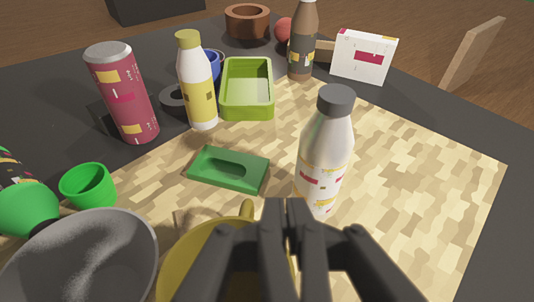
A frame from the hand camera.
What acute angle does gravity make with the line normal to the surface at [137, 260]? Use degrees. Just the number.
58
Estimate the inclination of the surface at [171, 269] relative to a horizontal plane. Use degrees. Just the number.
88
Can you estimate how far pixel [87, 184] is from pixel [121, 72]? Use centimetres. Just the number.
13.9
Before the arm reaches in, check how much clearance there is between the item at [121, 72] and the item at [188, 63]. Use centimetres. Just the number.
4.5
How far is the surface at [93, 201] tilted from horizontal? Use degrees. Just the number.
86
